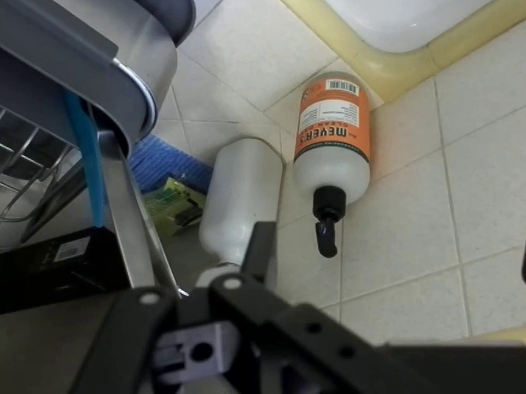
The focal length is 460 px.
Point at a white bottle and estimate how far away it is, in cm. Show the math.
Pixel: (331, 152)
Endpoints: (294, 165), (369, 165)
Size in the image = 369 - 294 = 75 px
Physical size ≈ 6.3 cm
Depth = focal length * physical size / size in the image = 460 * 6.3 / 75 = 38.6 cm
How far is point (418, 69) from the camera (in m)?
0.44
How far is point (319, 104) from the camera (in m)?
0.41
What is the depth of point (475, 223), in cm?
32.4
